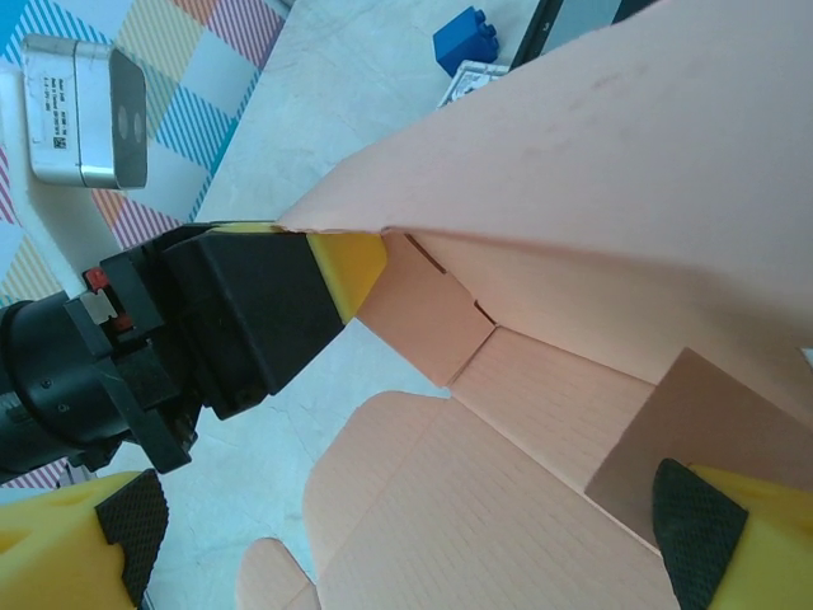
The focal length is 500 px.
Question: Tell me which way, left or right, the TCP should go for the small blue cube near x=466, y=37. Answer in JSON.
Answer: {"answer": "right"}

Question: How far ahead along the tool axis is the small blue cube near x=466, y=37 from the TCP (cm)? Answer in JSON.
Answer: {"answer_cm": 36.4}

